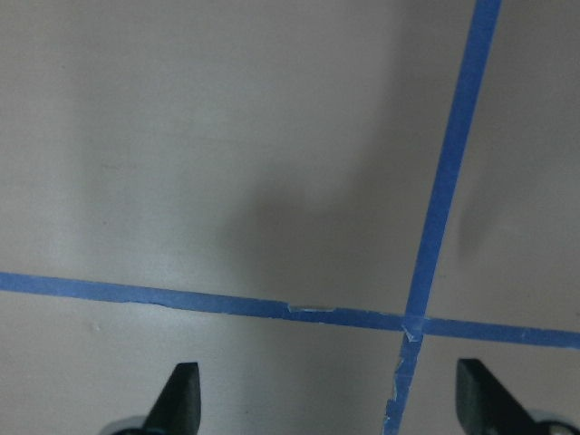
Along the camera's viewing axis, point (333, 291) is 20 cm out.
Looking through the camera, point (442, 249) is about 20 cm away.
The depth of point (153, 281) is 20 cm.
